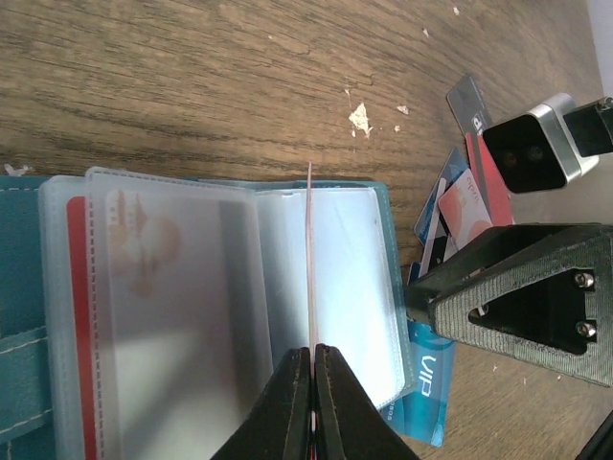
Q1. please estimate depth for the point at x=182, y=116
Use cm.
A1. Looks like 13 cm.

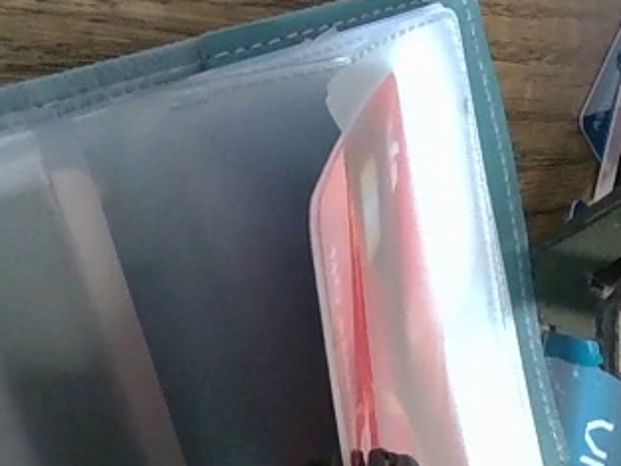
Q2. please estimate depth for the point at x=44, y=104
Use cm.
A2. Looks like 9 cm.

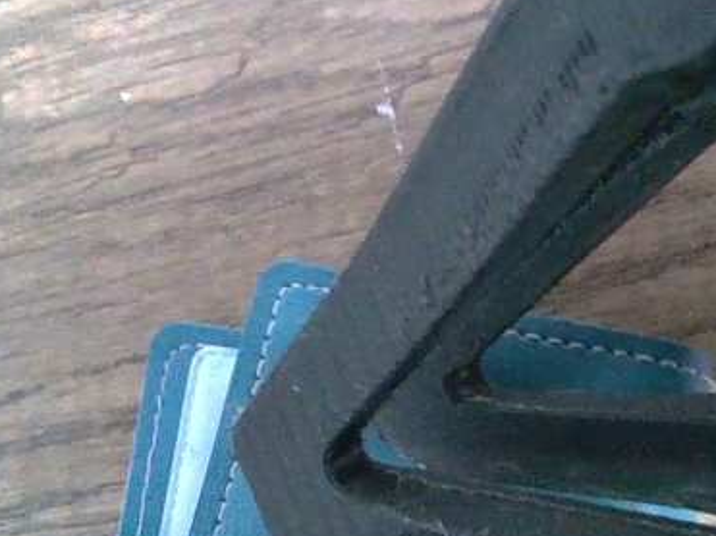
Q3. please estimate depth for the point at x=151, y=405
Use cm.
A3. Looks like 12 cm.

